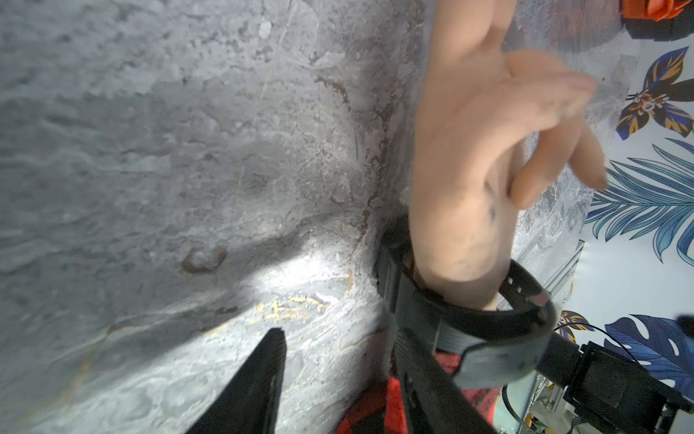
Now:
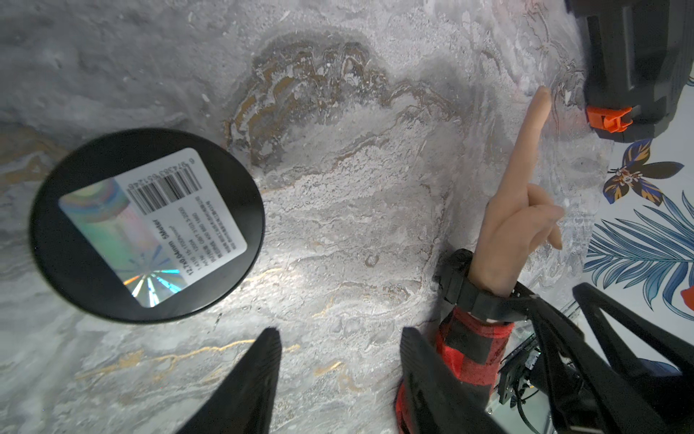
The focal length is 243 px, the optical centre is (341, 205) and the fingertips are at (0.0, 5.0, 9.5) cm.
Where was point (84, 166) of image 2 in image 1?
out of view
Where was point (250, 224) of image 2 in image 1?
out of view
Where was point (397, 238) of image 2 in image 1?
[274, 203]
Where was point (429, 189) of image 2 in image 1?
[343, 93]
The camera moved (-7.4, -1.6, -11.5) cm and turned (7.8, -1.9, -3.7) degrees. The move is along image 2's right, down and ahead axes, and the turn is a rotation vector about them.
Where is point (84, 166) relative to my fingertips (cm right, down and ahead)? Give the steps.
Match in image 1: out of view, so can't triangulate
Estimated depth ≈ 8.9 cm
Right of the camera ≈ -9.5 cm
Down from the camera ≈ -1.3 cm
Offset = (right, down, depth) - fingertips = (-9.5, -1.3, 8.9) - (0.0, 5.0, 9.5) = (-9.5, -6.3, -0.6) cm
If I closed now, would that point be between the fingertips? no
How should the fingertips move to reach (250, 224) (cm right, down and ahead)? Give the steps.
Match in image 1: out of view, so can't triangulate
Estimated depth ≈ 12.4 cm
Right of the camera = (x - centre x) × depth / focal length = (250 - 341) × 12.4 / 243 = -4.6 cm
Down from the camera = (y - centre y) × depth / focal length = (224 - 205) × 12.4 / 243 = 1.0 cm
Offset = (right, down, depth) - fingertips = (-4.6, 1.0, 12.4) - (0.0, 5.0, 9.5) = (-4.6, -4.0, 2.9) cm
If I closed now, would that point be between the fingertips? no
